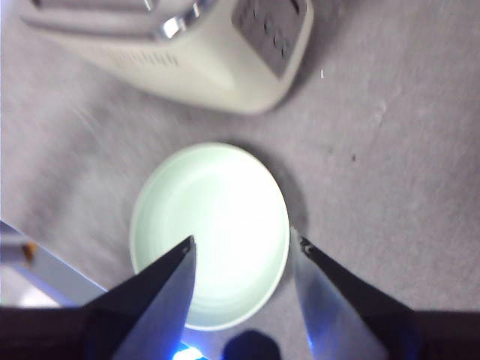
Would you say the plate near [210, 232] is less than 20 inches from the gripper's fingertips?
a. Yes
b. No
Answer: a. Yes
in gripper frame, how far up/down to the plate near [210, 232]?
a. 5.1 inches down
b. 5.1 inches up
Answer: a. 5.1 inches down
